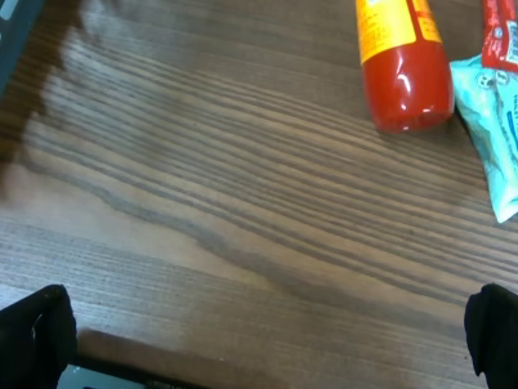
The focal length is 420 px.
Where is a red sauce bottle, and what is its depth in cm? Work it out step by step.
Pixel: (406, 65)
Edges: (359, 33), (434, 22)
Apparent span = sqrt((434 - 359)^2 + (33 - 22)^2) = 76 px
Actual span: about 5.2 cm
Distance = focal length * actual span / apparent span = 420 * 5.2 / 76 = 28.7 cm
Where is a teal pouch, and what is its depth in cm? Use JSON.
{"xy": [503, 106], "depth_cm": 31.2}
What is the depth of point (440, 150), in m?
0.338
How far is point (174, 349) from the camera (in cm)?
32.2
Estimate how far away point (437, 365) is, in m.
0.326
